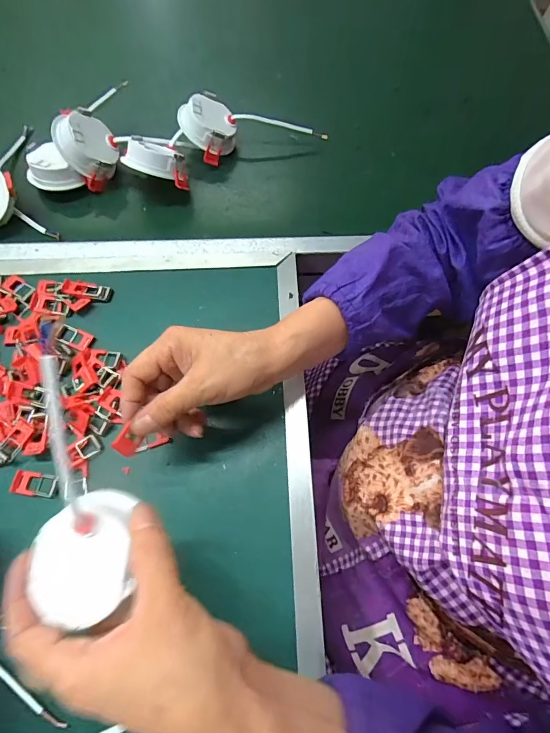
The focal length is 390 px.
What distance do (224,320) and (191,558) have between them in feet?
0.703

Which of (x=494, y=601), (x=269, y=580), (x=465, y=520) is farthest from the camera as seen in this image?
(x=269, y=580)

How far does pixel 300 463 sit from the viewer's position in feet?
1.136

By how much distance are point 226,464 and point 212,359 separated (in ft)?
0.353

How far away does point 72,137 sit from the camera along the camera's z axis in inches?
16.16

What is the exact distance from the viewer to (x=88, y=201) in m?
0.457

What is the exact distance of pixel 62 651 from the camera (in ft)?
0.599

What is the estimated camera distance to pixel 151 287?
39.3cm

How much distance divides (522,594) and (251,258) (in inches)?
13.59

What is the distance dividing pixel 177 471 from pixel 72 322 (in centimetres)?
18.0

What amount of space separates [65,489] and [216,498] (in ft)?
0.403

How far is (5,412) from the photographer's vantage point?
0.333 m

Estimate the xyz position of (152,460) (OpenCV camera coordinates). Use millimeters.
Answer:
(-105, 80, 328)

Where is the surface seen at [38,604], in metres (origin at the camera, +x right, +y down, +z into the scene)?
(-0.125, 0.125, 0.201)

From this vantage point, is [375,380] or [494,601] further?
[375,380]

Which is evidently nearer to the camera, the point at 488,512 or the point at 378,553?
the point at 488,512

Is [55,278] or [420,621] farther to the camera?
[55,278]

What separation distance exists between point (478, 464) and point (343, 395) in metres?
0.216

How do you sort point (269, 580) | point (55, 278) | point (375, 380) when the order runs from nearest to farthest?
point (269, 580)
point (55, 278)
point (375, 380)

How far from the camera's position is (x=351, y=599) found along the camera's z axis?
38.8 centimetres

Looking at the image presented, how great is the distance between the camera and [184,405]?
269mm

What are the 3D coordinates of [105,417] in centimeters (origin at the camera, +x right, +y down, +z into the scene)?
(-14.8, 4.5, 33.4)

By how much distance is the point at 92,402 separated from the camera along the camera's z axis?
1.105 feet
